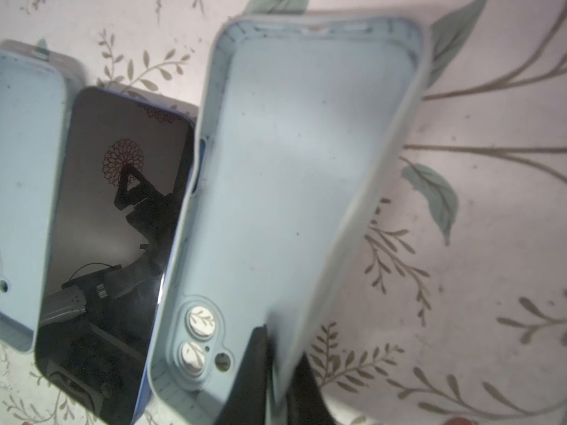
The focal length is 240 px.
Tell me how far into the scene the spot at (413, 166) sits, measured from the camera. The camera is 0.084 metres from the spot at (413, 166).
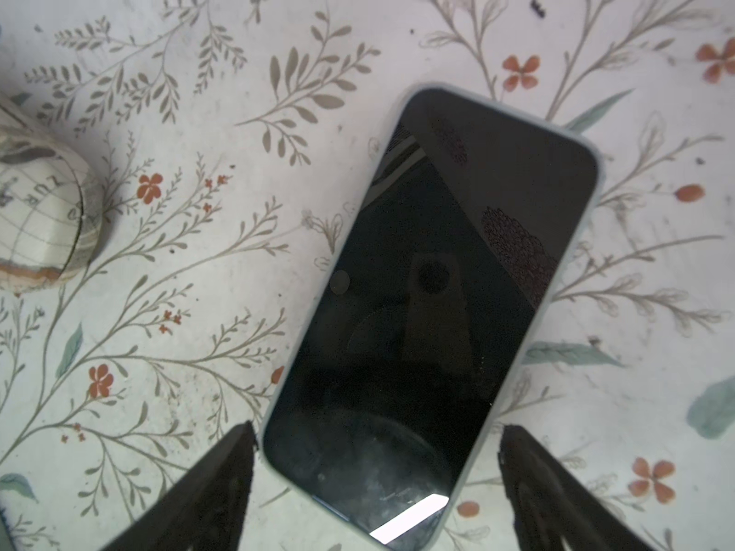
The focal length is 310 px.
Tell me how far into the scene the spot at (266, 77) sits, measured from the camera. The camera is 0.138 metres from the spot at (266, 77).
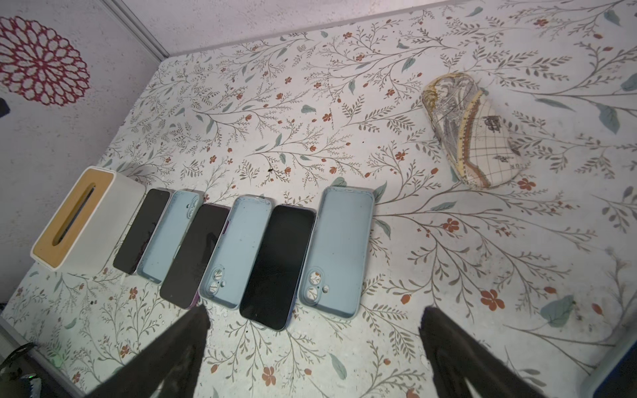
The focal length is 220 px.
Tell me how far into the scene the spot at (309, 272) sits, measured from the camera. The camera is 0.292 metres from the spot at (309, 272).
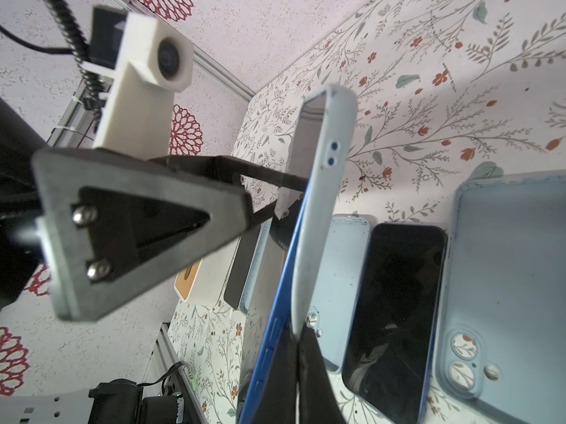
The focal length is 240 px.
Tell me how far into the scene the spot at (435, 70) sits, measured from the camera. The camera is 0.259 metres from the spot at (435, 70).
